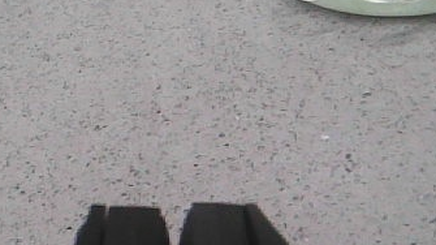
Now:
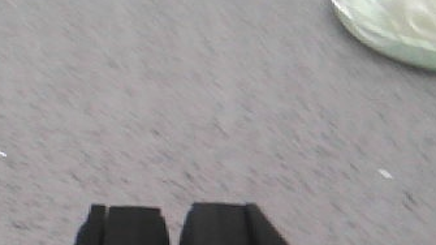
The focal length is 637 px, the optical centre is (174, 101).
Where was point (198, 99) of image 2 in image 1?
[136, 83]
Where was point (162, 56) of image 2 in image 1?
[95, 40]
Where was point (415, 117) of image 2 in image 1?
[350, 71]
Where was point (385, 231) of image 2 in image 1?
[329, 200]
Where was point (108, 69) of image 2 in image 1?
[43, 63]
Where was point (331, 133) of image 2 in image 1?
[270, 101]
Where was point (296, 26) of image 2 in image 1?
out of view
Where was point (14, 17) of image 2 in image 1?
out of view
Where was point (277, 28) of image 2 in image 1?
out of view
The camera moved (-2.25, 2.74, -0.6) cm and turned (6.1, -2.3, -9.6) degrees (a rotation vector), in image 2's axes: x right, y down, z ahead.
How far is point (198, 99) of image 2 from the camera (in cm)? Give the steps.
In image 1: (136, 83)
Lens distortion: small
Without the rotation = (136, 83) rotated by (-6.1, 2.3, 9.6) degrees = (159, 147)
Disparity in y = 147 - 99 = 48 px
Pixels from centre = 147 - 101 = 46 px
Depth = (focal length * move down - pixels from centre * move ahead) / disparity = (637 * 2.74 - 46 * (-0.6)) / 48 = (1745.38 - (-27.6)) / 48 = 1772.98 / 48 = 36.9 cm
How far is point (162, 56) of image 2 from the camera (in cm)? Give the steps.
In image 1: (95, 40)
Lens distortion: small
Without the rotation = (95, 40) rotated by (-6.1, 2.3, 9.6) degrees = (127, 98)
Disparity in y = 98 - 56 = 42 px
Pixels from centre = 98 - 101 = -3 px
Depth = (focal length * move down - pixels from centre * move ahead) / disparity = (637 * 2.74 - (-3) * (-0.6)) / 42 = (1745.38 - 1.8) / 42 = 1743.58 / 42 = 41.5 cm
